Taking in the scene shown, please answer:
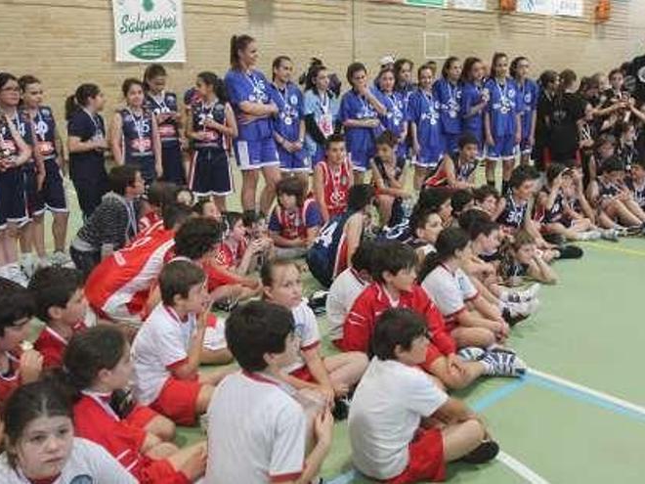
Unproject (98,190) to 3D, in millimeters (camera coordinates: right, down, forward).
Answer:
(-2017, -467, 6377)

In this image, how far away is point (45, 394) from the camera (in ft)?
6.69

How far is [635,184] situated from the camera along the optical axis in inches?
292

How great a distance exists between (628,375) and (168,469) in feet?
8.91

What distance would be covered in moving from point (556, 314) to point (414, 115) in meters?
3.90

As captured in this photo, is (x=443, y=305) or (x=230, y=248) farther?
(x=230, y=248)

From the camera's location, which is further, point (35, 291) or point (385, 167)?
point (385, 167)

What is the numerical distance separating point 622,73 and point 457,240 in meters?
6.18

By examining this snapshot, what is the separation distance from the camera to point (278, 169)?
7.13 metres

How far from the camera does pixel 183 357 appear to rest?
3340 mm

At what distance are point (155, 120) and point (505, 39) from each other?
13.2 m

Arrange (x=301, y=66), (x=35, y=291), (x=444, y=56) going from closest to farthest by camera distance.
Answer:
(x=35, y=291)
(x=301, y=66)
(x=444, y=56)

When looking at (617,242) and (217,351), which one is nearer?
(217,351)

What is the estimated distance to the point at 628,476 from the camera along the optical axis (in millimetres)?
3015

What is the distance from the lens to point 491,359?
401 cm

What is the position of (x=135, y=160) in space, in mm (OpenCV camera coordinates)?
(-1702, -739, 6433)

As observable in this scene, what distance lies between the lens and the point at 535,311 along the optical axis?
5.02 metres

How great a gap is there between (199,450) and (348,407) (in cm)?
102

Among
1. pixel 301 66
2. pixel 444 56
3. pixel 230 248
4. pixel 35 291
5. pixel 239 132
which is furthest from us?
pixel 444 56

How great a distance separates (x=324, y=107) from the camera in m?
8.28

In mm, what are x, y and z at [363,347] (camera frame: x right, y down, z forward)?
(223, 579, 3814)

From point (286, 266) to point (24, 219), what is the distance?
3089 mm

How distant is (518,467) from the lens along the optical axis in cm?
312
